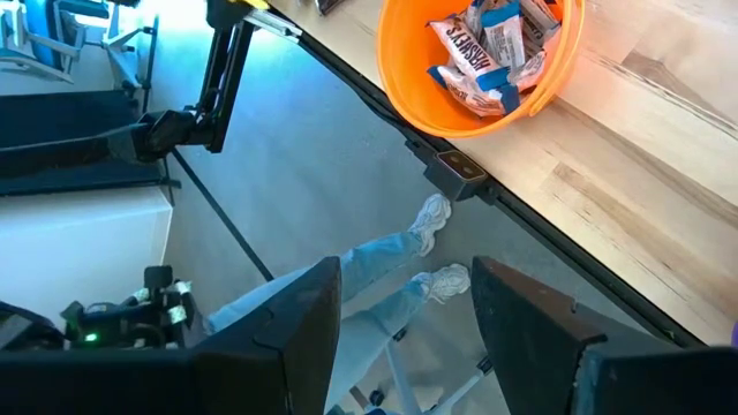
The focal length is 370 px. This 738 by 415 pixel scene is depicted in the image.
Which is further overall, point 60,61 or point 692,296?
point 60,61

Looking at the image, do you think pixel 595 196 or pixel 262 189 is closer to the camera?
pixel 595 196

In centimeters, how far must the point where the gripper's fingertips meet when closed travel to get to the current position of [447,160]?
27.1

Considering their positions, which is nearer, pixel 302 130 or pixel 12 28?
pixel 302 130

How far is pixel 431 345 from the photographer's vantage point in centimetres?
155.6

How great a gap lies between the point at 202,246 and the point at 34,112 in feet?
4.788

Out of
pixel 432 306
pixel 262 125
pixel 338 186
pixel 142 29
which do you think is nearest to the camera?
pixel 432 306

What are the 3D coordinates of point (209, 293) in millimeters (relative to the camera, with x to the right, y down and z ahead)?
(-1248, 639, 2788)

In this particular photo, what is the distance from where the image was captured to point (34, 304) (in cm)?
262.0

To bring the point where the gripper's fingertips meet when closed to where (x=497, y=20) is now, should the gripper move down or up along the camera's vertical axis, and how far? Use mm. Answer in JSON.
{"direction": "up", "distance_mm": 173}

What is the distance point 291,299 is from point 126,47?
3.653 m

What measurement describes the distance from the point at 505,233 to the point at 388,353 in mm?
767

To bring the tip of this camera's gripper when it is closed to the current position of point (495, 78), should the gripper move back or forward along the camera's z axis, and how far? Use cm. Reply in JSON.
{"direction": "forward", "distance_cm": 19.6}

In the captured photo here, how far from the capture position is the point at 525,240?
1197 mm

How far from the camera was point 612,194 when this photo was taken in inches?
12.62

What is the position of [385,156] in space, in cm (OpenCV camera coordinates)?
(3.8, -21.3, 154.5)

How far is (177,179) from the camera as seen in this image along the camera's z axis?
2.852 metres

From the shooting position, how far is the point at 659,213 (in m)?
0.302

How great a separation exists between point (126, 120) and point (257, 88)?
5.362ft

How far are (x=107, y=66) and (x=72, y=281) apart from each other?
1675 millimetres

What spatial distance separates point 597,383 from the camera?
0.055m

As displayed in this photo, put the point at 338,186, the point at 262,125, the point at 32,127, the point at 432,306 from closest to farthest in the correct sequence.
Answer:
1. the point at 432,306
2. the point at 338,186
3. the point at 262,125
4. the point at 32,127

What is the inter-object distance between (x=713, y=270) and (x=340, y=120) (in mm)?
1509

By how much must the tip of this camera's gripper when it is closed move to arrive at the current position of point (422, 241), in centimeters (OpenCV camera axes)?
(16.4, 10.9, 131.1)

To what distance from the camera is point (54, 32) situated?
2.474 m

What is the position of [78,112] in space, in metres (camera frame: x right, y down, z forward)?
(-2.215, -0.711, 2.761)

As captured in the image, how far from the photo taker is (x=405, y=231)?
5.046ft
